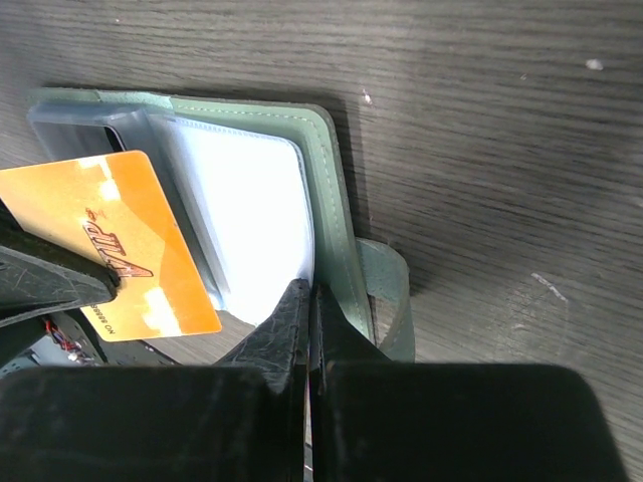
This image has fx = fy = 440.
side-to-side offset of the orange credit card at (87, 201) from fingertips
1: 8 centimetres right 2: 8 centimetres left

2

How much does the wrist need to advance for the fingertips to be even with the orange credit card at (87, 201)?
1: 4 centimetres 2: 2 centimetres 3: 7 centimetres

2

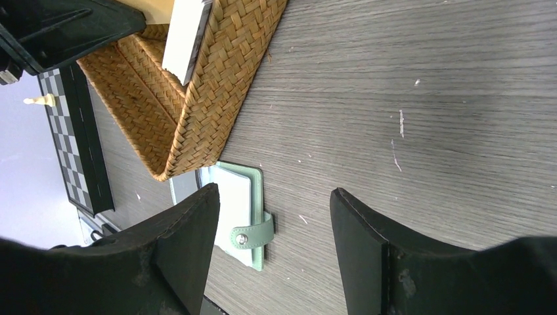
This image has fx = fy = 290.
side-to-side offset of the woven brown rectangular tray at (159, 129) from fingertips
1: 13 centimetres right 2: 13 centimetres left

2

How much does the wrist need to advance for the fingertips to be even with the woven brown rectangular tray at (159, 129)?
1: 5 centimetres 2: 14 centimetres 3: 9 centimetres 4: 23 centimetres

2

